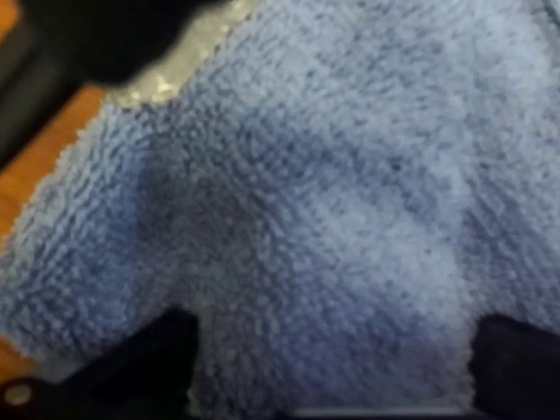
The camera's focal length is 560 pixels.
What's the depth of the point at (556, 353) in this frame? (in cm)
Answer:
11.6
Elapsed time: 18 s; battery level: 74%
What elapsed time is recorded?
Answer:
18 seconds
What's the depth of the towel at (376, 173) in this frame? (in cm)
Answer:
13.6
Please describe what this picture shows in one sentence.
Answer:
The picture shows a close view of a fluffy blue cloth, resembling a towel, lying on an orange-brown surface, with dark parts intruding at the upper left and the lower corners.
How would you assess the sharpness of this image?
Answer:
The image is rather soft and blurry.
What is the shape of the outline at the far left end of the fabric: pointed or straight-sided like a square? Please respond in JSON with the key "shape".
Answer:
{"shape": "pointed"}
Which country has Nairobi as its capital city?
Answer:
Kenya
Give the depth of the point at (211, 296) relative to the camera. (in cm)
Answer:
13.3
